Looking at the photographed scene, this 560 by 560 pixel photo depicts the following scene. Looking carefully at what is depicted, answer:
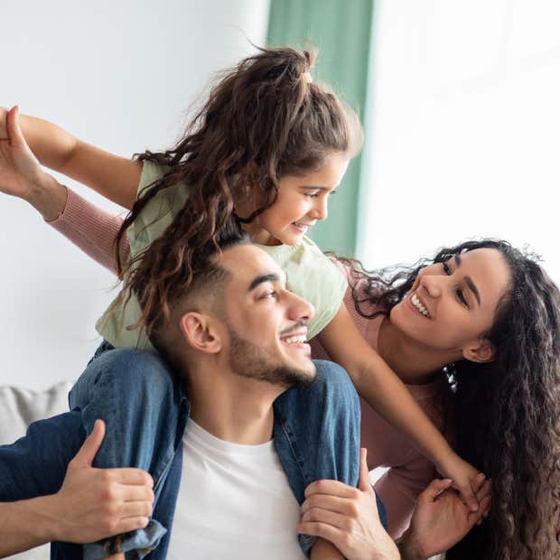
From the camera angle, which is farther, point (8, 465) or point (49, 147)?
point (49, 147)

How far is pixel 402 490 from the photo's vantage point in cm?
212

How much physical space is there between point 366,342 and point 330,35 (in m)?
1.90

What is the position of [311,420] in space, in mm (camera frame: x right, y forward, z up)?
(59, 1598, -267)

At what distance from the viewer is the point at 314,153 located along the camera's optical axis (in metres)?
1.73

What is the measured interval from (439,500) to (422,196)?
149 cm

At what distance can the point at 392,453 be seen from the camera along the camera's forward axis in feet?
6.79

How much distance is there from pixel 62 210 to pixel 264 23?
1983 mm

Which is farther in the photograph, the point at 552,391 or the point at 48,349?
the point at 48,349

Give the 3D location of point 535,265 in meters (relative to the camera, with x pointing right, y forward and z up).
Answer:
(0.59, 1.93, 0.03)

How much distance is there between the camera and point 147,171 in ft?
5.79

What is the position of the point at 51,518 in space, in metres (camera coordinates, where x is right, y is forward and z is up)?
(-0.37, 1.35, -0.38)

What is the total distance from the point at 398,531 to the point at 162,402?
0.95 metres

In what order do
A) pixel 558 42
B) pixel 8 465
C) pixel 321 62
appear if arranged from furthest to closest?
pixel 321 62, pixel 558 42, pixel 8 465

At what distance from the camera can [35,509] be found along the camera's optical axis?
4.45ft

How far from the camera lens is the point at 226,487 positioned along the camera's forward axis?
1.54m

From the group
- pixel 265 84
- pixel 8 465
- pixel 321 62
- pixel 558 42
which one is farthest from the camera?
pixel 321 62

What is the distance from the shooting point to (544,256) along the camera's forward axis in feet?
8.91

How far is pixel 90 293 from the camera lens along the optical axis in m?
3.14

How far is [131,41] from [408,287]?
163 centimetres

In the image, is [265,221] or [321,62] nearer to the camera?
[265,221]

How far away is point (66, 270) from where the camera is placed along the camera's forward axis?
120 inches

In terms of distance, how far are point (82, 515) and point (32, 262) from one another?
1.76 meters
